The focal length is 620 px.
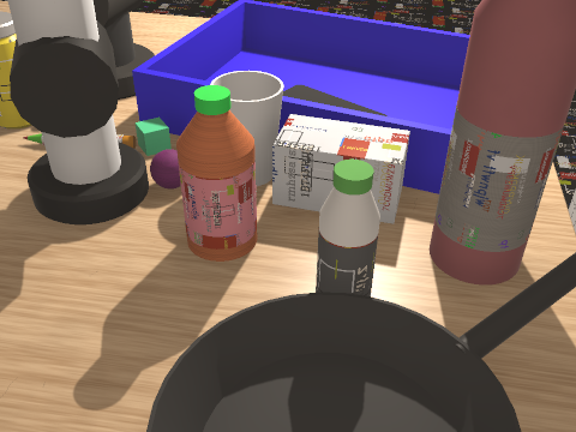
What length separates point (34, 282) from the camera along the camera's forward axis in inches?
22.37

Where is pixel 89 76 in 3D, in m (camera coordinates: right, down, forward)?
(-0.174, -0.122, 0.558)

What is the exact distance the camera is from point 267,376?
47.9 centimetres

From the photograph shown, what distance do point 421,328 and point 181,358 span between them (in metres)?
0.181

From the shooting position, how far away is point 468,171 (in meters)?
0.514

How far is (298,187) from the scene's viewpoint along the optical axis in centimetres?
64.8

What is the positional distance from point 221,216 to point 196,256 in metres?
0.060

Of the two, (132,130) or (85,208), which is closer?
(85,208)

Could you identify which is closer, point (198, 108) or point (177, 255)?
point (198, 108)

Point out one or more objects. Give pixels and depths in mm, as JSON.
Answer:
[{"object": "bottle", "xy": [217, 179], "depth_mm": 539}, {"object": "pan", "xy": [347, 412], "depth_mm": 452}, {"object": "box", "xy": [327, 145], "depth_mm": 626}]

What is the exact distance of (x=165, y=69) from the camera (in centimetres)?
80.4

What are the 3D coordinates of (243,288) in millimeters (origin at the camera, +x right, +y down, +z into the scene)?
(-41, 66, 564)

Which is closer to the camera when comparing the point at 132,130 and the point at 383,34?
the point at 132,130

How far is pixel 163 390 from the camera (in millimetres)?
418

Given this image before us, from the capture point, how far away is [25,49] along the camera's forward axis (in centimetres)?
54.0

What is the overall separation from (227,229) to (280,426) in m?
0.196

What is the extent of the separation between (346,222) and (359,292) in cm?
7.3

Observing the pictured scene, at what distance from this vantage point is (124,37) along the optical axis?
33.61 inches
